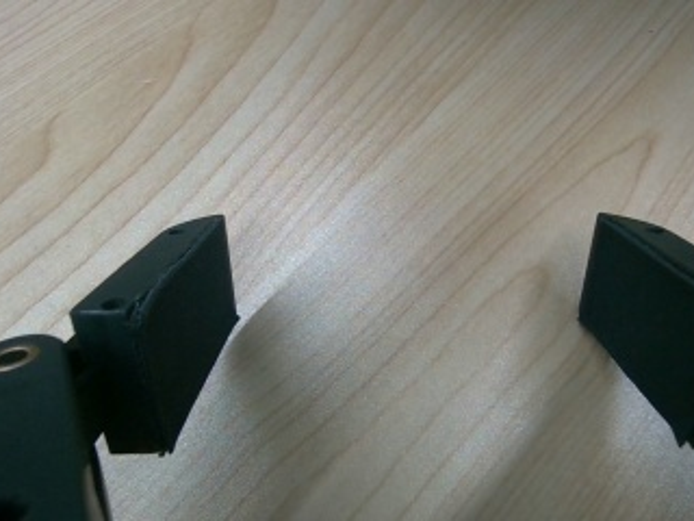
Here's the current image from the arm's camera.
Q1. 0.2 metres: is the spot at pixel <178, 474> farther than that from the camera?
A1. no

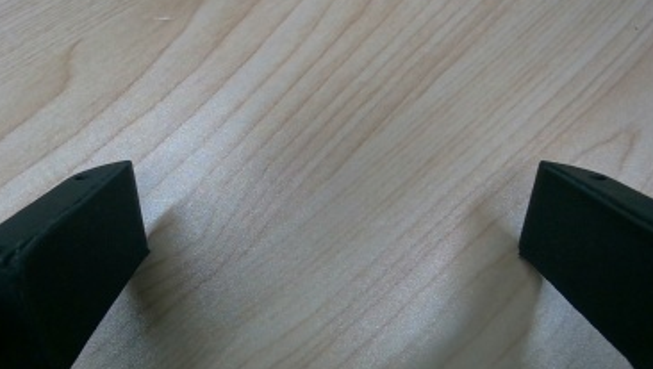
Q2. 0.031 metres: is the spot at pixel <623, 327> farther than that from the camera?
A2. yes

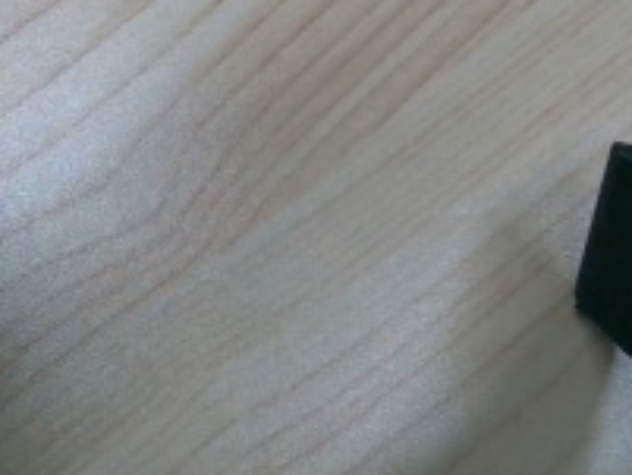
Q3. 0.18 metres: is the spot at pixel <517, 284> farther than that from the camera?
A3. no

